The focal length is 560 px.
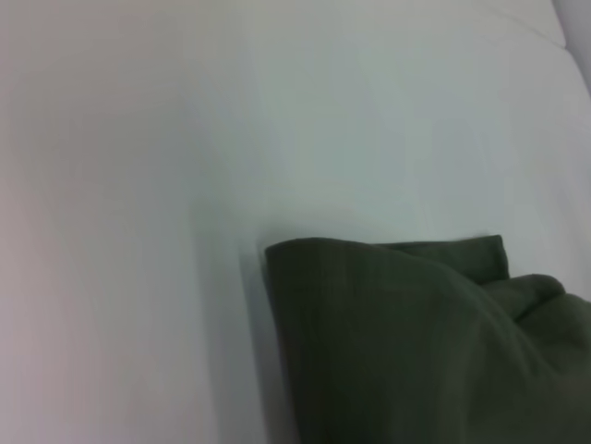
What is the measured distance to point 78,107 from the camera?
7.28 inches

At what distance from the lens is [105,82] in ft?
0.64

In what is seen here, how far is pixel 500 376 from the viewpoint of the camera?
0.23 meters

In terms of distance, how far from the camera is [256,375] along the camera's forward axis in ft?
0.66

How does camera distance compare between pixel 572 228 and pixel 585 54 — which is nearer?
pixel 572 228

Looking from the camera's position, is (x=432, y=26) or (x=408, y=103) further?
(x=432, y=26)

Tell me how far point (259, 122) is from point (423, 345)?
4.56 inches

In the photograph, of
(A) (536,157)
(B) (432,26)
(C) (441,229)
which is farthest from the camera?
(A) (536,157)

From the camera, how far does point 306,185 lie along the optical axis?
0.836 ft

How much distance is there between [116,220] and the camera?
181 millimetres

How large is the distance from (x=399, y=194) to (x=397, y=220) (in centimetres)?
1.7

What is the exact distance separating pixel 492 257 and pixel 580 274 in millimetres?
169

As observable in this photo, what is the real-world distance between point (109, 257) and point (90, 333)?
0.079ft

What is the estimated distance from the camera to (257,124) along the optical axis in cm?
24.5

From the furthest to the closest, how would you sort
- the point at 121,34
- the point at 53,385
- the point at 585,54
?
the point at 585,54
the point at 121,34
the point at 53,385

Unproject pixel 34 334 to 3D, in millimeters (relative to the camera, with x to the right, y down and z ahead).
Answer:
(-69, 29, 153)

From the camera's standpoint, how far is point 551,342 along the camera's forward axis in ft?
0.87

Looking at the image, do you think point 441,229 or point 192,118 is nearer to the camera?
point 192,118

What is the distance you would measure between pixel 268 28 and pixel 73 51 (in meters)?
0.11

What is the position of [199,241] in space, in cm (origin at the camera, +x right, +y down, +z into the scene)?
(-3.2, 0.6, 20.2)

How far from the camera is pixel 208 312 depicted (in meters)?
0.20

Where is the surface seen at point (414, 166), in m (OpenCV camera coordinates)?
(0.073, -0.035, 0.330)

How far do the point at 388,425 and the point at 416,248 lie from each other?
132 millimetres
